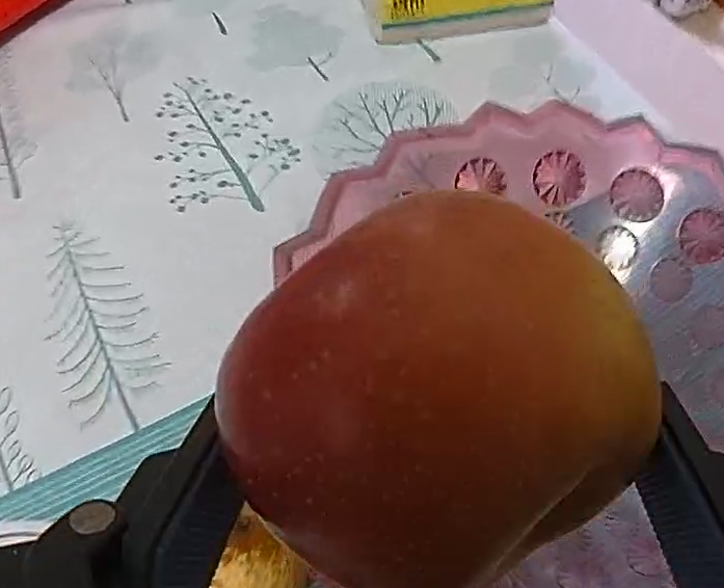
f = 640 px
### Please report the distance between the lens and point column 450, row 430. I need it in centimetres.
~7.8 centimetres

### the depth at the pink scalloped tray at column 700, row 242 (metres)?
~0.300 metres

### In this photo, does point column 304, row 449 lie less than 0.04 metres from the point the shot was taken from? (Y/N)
N

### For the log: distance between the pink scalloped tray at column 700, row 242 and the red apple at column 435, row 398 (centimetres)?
~28.0 centimetres

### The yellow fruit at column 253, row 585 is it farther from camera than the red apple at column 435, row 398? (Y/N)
Y

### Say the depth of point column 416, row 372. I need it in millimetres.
~79 millimetres

